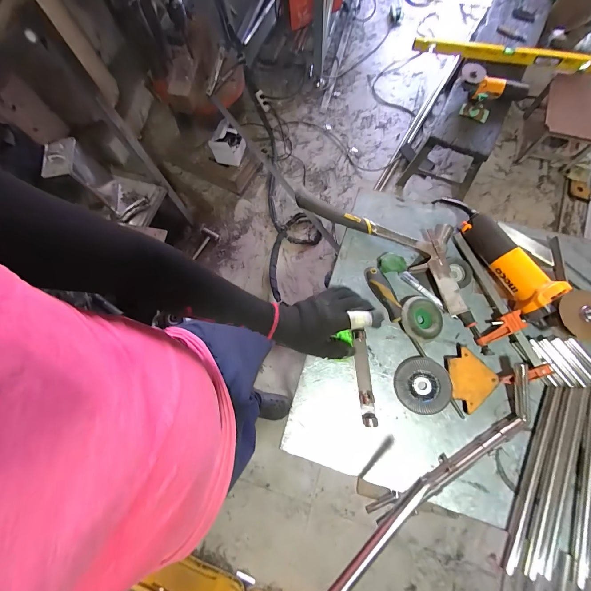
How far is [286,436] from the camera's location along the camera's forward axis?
50.8 centimetres

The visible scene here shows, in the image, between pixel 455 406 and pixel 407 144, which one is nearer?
pixel 455 406

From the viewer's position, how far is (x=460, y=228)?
22.83 inches

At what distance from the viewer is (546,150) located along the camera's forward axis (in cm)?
163.7

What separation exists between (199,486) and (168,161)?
6.332 feet

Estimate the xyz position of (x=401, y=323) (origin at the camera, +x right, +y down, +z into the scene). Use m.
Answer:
(0.197, 0.051, 0.533)

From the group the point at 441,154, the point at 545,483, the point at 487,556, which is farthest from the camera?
the point at 441,154

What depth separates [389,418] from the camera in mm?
510

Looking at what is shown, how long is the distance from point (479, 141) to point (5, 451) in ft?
5.187

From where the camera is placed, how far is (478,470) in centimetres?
48.0

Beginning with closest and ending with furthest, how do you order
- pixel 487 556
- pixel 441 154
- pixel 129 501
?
pixel 129 501 → pixel 487 556 → pixel 441 154

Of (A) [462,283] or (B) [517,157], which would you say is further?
(B) [517,157]

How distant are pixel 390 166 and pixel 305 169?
0.497 meters

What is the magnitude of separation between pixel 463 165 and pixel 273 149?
1123mm

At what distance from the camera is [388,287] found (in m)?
0.557

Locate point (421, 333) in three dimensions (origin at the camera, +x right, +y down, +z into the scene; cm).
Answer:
(23.0, 7.0, 52.5)

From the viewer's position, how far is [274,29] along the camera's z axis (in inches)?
71.91

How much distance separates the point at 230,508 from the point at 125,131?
5.086 feet

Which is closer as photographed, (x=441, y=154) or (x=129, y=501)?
(x=129, y=501)

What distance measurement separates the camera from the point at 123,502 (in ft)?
0.779

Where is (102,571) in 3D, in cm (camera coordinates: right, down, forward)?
(-15.9, 22.8, 23.8)

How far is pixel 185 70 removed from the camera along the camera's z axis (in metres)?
1.203

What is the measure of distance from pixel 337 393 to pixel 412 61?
231.3 cm
